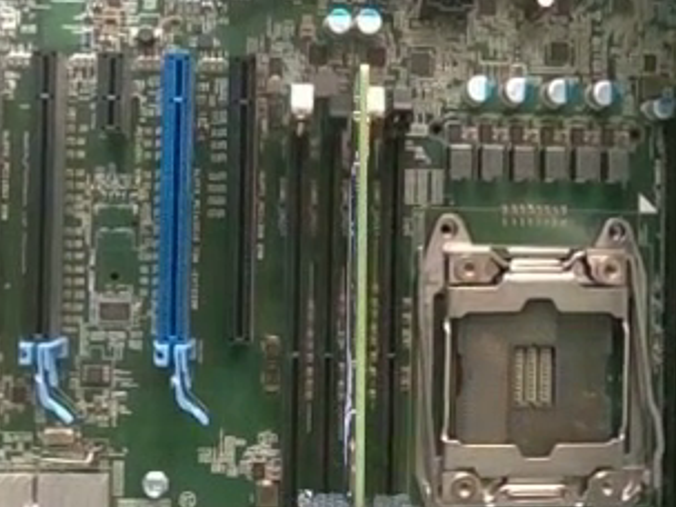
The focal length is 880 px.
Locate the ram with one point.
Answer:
[363, 276]

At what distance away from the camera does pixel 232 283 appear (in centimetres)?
27.8

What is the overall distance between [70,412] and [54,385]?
0.41 inches

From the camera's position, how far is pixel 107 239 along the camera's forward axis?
0.277 m

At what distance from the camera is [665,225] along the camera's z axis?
0.955ft

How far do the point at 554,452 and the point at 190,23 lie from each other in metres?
0.181

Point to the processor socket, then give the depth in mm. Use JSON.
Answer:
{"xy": [530, 368], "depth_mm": 288}

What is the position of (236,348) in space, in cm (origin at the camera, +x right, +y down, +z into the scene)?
(-3.2, 3.0, 28.2)

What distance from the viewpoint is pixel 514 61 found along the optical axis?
0.286m

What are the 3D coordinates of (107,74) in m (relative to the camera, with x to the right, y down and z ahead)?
(-0.072, -0.056, 0.271)

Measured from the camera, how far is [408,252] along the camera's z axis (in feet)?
0.931

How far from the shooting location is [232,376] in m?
0.282

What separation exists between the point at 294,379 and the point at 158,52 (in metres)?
0.113

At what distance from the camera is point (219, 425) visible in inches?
11.12

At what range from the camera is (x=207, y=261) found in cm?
27.9

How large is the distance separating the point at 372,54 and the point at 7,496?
180 mm
